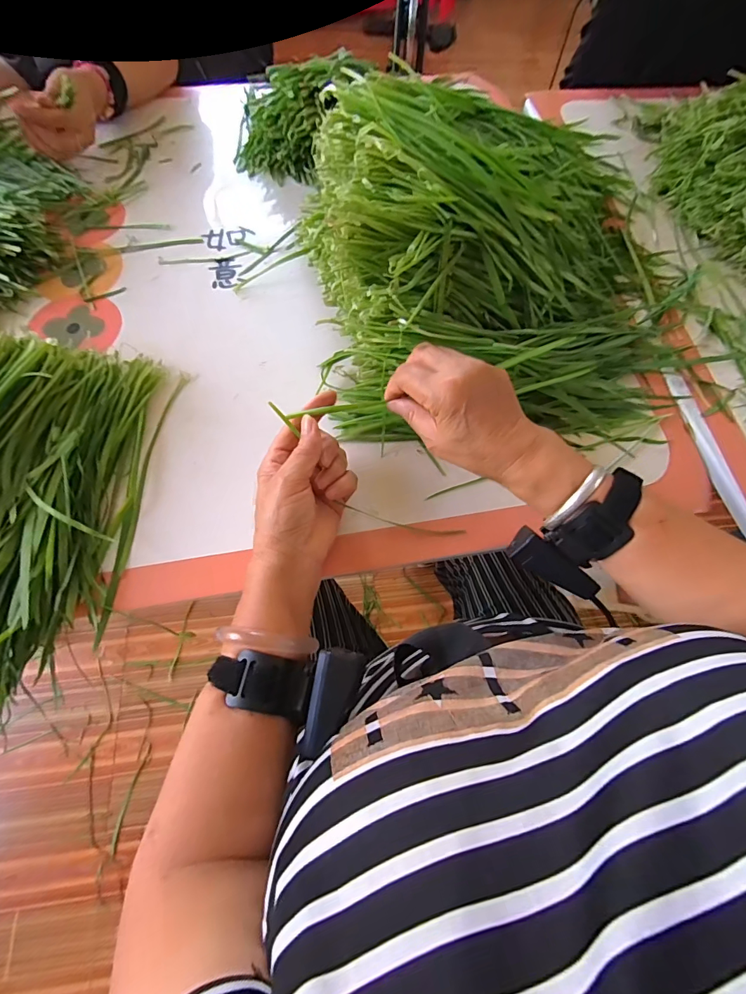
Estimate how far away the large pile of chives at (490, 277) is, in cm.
43.2
